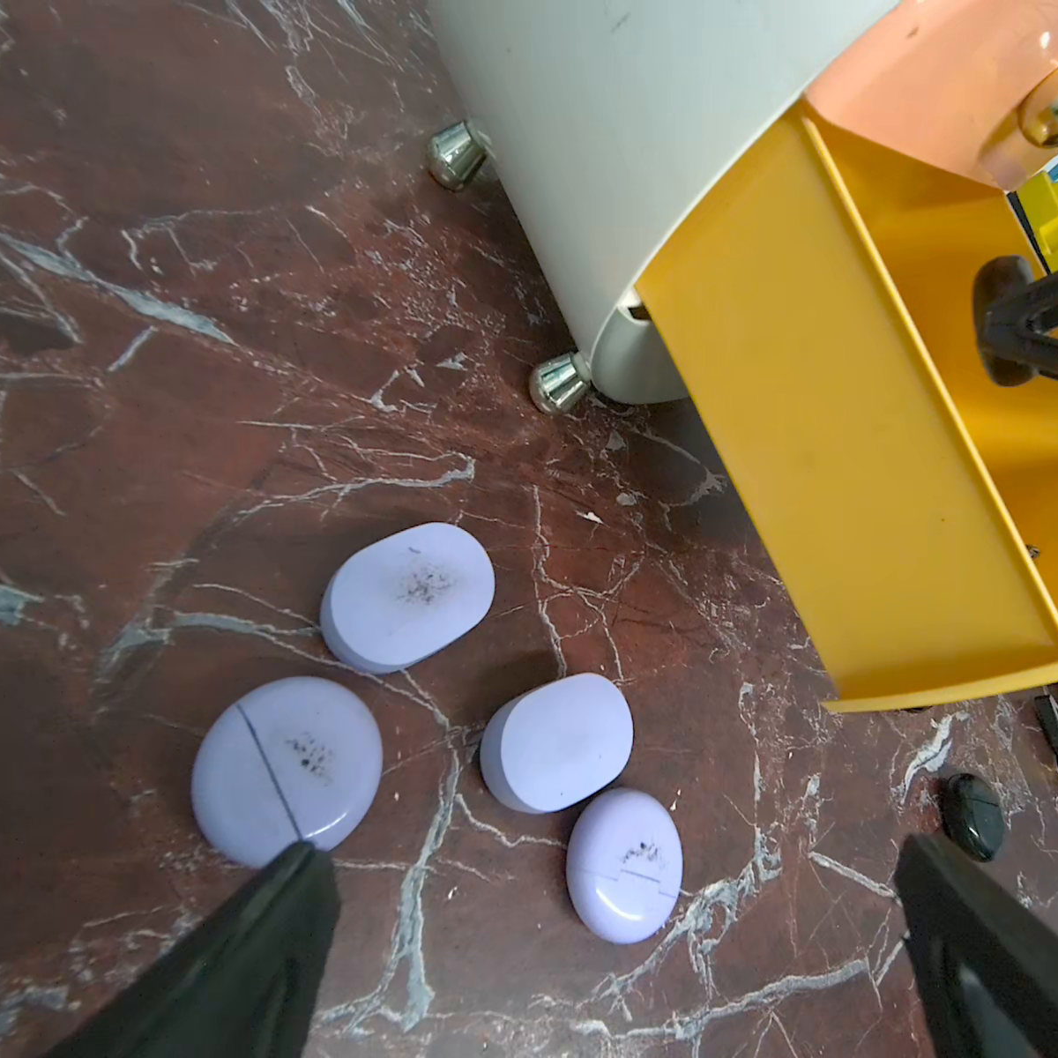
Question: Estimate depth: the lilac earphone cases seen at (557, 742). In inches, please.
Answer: 8.5

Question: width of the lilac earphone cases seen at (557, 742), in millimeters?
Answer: 41

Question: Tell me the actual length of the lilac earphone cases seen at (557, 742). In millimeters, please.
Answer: 61

